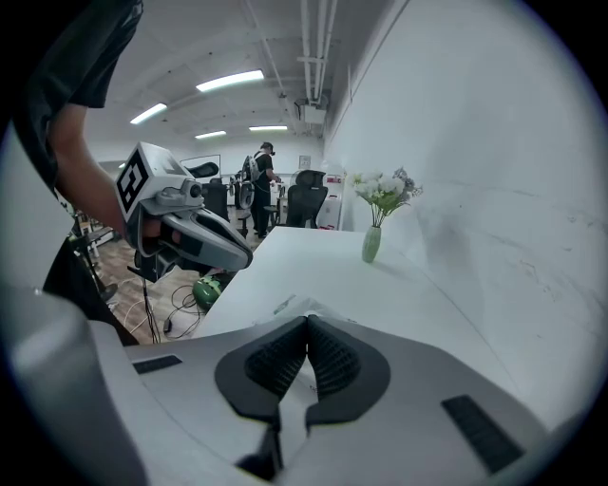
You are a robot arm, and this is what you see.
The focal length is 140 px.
Input: What is the true 3D distance from pixel [410, 282] to pixel [309, 252], in centimeters? Tell me briefly.
Output: The direct distance between pixel [410, 282] and pixel [309, 252] works out to 36.8 centimetres.
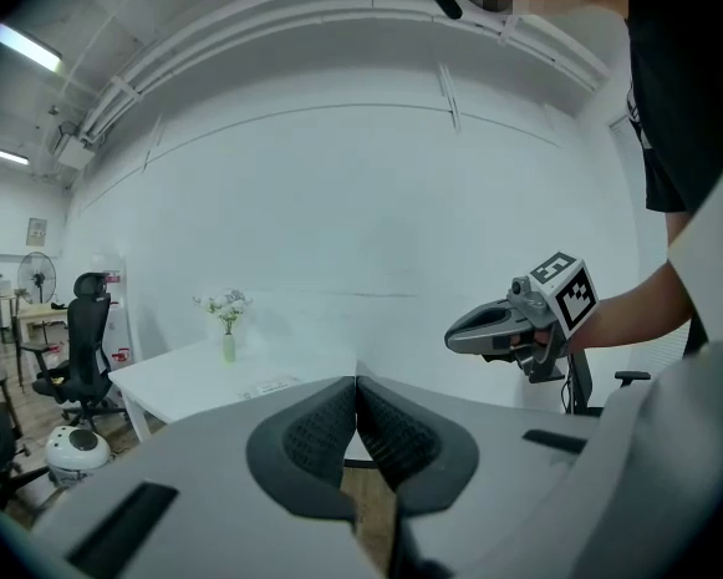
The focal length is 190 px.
Input: What is the true 3D distance from pixel [340, 216] to pixel [447, 361], in centimeters? Tell me briefly.
Output: The direct distance between pixel [340, 216] and pixel [447, 361] works out to 94.9 centimetres.
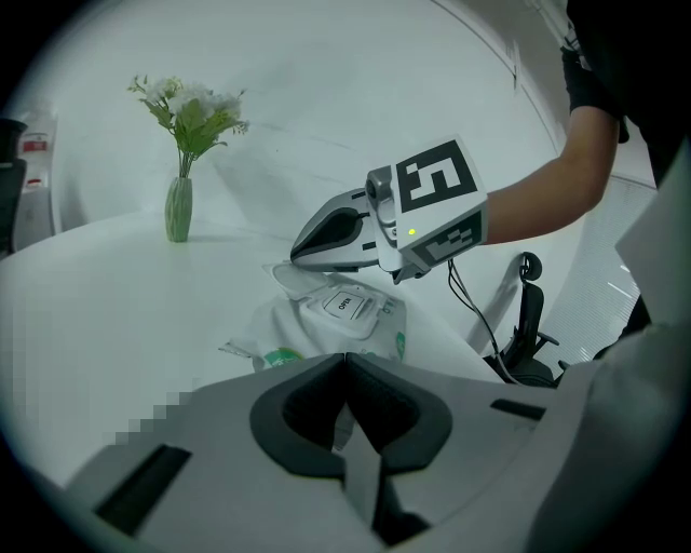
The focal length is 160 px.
Input: What is the true 3D distance from pixel [488, 273] to pixel [314, 206], in centimeters? Tell me briefly.
Output: The direct distance between pixel [488, 273] and pixel [314, 206] works out to 104.5 centimetres.
